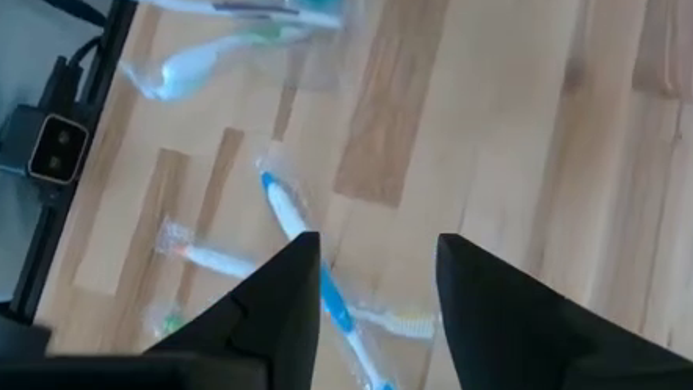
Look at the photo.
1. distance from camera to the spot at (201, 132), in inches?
It's 14.4 inches away.
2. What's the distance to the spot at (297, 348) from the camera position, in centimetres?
Its depth is about 7.6 centimetres.
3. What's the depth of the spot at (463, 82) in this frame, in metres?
Looks like 0.353 metres.
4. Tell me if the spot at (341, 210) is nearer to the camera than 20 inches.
yes
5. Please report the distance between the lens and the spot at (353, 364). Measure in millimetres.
I'd estimate 338 millimetres.
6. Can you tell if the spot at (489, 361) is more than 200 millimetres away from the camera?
no
